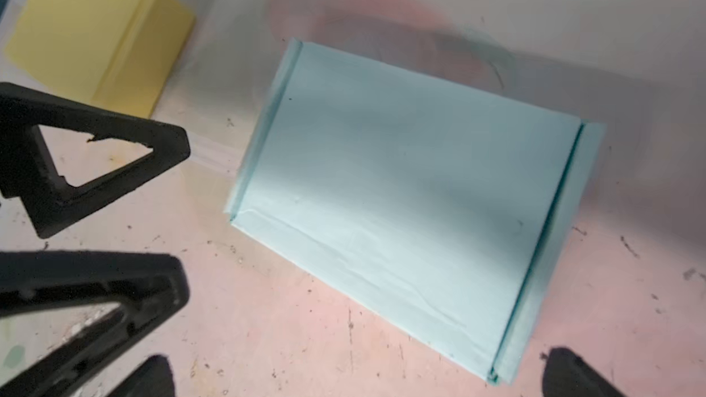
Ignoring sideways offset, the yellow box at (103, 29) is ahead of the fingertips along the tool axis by 9.4 inches.
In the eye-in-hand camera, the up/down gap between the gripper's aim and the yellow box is 1.4 inches up.
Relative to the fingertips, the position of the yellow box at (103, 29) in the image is higher.
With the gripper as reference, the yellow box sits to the left.
